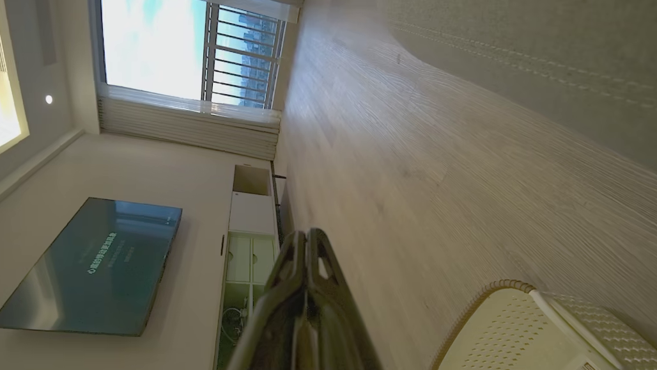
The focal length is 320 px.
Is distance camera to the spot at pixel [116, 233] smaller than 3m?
Yep.

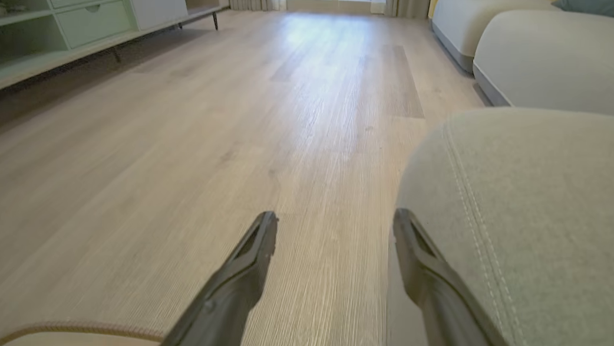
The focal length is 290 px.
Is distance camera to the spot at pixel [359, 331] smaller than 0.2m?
Nope.

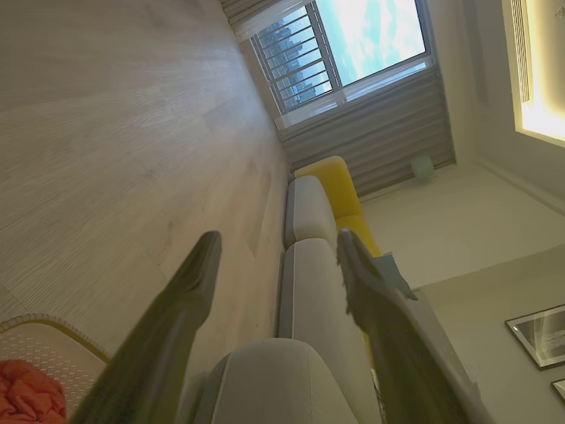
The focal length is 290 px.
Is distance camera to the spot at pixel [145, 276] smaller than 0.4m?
Nope.

